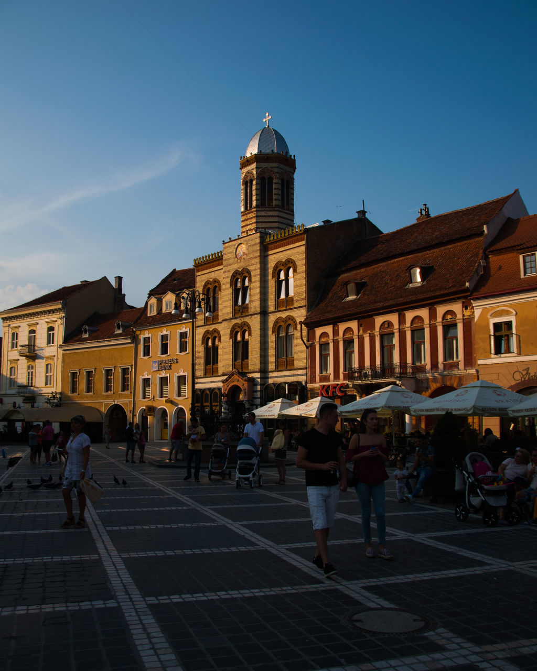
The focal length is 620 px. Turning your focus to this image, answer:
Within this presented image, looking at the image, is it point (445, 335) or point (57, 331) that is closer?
point (445, 335)

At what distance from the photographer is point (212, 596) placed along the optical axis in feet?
20.5

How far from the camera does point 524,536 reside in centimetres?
984

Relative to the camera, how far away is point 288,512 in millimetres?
11945

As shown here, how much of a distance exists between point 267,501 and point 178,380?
35755 mm

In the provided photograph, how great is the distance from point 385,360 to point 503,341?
7.38m

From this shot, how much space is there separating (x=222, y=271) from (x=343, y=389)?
15.9 meters

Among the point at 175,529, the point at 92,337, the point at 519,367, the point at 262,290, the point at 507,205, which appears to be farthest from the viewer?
the point at 92,337

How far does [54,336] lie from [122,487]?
46622 millimetres

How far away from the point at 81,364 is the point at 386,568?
2088 inches

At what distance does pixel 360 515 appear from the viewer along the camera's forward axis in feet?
39.0

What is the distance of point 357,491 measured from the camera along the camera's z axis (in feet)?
26.9

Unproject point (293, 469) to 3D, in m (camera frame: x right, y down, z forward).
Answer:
(0.95, 5.04, 23.41)

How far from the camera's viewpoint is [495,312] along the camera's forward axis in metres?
28.1

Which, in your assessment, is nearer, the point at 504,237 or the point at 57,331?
the point at 504,237

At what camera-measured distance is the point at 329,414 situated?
7.25m

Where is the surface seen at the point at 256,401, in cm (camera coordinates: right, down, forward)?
(-79, 445, 4184)

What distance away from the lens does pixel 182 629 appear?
5.26 meters

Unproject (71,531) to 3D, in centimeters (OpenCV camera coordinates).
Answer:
(-310, 307, 980)

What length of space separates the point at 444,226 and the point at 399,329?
7195 mm

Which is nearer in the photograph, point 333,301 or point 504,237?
point 504,237

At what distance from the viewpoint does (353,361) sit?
117 feet

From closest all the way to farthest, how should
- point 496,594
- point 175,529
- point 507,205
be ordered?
point 496,594, point 175,529, point 507,205
